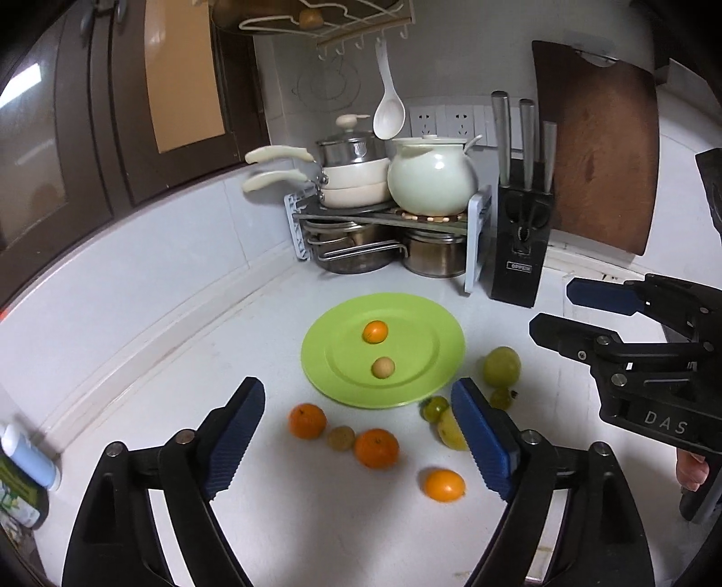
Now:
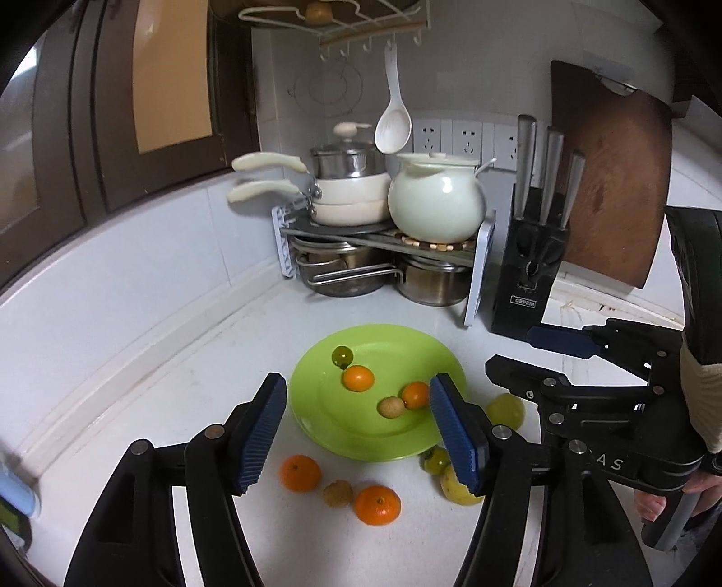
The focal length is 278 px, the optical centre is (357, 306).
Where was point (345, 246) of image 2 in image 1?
[352, 225]
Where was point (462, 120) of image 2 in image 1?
[454, 105]
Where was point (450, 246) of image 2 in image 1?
[446, 218]
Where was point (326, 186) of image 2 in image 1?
[331, 172]
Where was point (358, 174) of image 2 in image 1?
[360, 160]
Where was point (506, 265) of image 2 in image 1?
[499, 233]
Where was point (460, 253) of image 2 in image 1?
[456, 224]
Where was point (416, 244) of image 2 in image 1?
[415, 218]
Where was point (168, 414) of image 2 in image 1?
[190, 381]
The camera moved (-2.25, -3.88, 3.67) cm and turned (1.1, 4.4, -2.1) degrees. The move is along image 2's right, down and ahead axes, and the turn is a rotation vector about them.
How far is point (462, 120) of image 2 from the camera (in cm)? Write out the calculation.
Same point in image 1: (454, 105)
Lens distortion: too large to triangulate
Estimated depth ≈ 42.2 cm
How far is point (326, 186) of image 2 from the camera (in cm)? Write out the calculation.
Same point in image 1: (331, 172)
Lens distortion: too large to triangulate
Estimated depth ≈ 45.1 cm
